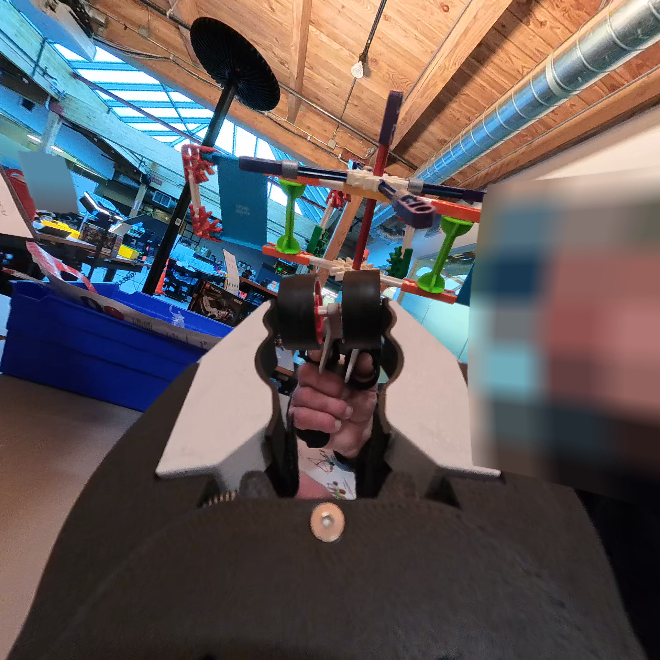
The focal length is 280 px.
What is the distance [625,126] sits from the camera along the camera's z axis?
6.637 feet

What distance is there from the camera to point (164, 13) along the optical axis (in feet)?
9.39

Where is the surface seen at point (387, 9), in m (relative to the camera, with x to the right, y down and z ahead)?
(0.463, -2.595, 2.239)

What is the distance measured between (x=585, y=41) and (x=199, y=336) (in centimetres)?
209.2

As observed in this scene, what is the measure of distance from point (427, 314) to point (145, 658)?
370.6 centimetres

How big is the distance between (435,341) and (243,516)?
3.15 inches

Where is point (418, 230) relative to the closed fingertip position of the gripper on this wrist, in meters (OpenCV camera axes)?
(1.477, -1.640, 4.471)

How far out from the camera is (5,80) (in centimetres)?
459.4

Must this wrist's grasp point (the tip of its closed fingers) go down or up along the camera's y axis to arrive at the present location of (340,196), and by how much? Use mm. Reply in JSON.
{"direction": "up", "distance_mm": 77}

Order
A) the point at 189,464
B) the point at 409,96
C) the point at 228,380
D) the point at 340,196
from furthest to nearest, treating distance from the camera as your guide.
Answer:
the point at 409,96 > the point at 340,196 > the point at 228,380 > the point at 189,464

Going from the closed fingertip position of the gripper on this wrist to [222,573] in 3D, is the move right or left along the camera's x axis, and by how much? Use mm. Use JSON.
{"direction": "left", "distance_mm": 17}

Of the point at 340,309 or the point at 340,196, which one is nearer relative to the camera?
the point at 340,309

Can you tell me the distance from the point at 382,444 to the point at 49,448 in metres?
0.31

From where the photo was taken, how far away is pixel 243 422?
7.2 cm

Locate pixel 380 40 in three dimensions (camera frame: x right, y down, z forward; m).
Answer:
(0.452, -2.617, 2.505)

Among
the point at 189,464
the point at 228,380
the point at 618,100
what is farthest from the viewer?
the point at 618,100

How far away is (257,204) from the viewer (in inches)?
7.68

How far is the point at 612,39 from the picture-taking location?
118.6cm

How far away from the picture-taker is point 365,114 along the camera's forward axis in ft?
11.22

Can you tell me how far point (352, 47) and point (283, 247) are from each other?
364.8 centimetres

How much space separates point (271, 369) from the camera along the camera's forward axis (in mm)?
109

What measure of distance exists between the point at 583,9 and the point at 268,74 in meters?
2.18

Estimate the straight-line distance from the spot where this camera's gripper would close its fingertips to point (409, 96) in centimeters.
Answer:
369.8

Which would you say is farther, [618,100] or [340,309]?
[618,100]

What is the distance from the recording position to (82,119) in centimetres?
496.6

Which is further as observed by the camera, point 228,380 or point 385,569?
point 228,380

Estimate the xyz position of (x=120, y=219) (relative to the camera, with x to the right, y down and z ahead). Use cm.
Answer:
(-201.6, -105.8, 266.0)
